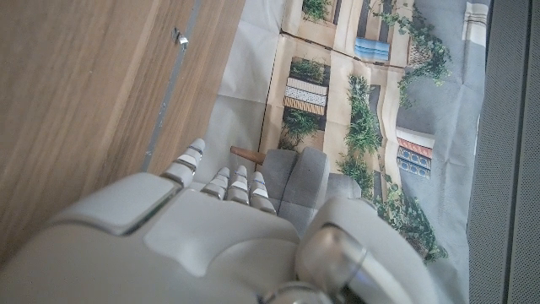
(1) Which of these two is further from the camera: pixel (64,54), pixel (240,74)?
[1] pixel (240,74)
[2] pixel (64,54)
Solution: [1]
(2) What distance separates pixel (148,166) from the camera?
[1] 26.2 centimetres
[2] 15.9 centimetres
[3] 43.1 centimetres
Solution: [1]
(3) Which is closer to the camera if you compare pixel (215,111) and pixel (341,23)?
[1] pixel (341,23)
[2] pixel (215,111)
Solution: [2]
